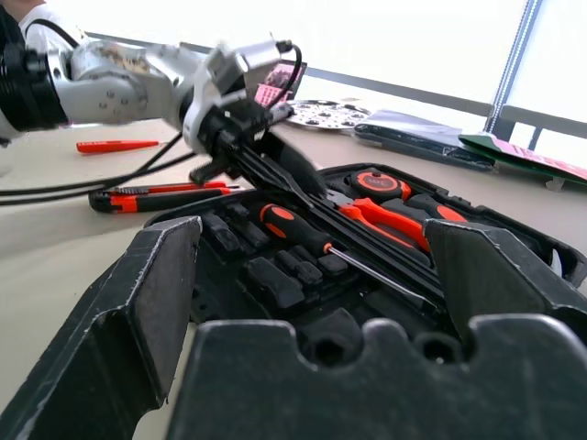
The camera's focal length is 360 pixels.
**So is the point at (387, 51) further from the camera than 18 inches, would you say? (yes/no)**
yes

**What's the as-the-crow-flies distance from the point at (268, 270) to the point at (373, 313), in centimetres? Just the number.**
7.6

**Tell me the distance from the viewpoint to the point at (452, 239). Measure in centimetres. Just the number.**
8.8

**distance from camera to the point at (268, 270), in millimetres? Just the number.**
252

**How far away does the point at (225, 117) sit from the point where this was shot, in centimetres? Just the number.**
28.8

